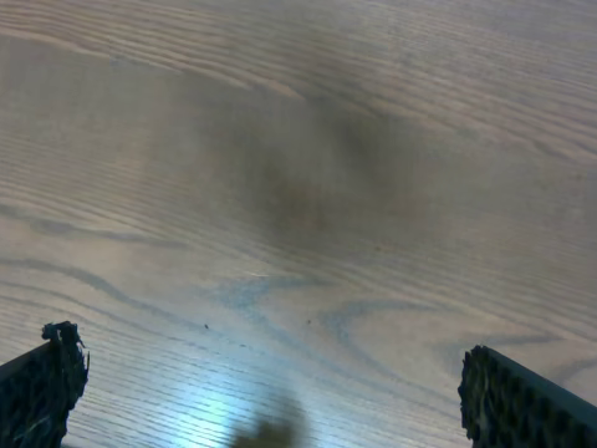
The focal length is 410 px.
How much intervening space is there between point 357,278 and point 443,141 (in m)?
0.169

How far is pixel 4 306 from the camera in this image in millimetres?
370

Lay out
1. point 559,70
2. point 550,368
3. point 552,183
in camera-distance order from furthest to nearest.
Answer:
point 559,70 → point 552,183 → point 550,368

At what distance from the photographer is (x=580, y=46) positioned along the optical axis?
458mm

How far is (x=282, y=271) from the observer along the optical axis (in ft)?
1.277

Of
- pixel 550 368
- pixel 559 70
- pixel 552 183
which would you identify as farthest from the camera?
pixel 559 70

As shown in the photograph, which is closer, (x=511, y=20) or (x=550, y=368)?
(x=550, y=368)

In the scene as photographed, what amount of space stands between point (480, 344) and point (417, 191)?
6.11 inches

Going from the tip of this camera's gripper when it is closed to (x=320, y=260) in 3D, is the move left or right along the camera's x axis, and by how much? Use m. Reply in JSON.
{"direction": "right", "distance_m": 0.028}

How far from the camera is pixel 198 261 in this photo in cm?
38.8

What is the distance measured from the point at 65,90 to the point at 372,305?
0.394 meters

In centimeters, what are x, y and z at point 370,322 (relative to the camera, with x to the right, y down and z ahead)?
(6.6, 9.2, 38.2)

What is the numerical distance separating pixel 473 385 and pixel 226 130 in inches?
14.50

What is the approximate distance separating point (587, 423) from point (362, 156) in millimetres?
368

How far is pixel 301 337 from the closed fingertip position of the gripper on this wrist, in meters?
0.291

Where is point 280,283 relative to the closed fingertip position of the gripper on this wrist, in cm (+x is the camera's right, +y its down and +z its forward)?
(-1.0, 2.3, 29.2)

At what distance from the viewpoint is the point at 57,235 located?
1.269 feet

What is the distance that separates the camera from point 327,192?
1.341ft

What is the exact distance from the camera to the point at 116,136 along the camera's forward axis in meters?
0.412

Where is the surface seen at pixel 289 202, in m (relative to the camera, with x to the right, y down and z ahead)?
(-0.010, -0.022, 0.405)

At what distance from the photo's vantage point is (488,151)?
0.426m

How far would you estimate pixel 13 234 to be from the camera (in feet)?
1.262

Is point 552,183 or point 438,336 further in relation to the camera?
point 552,183

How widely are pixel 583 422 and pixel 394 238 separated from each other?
0.340m

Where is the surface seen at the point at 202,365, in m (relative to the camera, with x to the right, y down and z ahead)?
(-0.089, 0.130, 0.367)

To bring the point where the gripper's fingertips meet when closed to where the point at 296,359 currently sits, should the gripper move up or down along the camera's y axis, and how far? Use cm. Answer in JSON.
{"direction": "down", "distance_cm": 9.0}

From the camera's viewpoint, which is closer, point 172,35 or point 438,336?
point 438,336
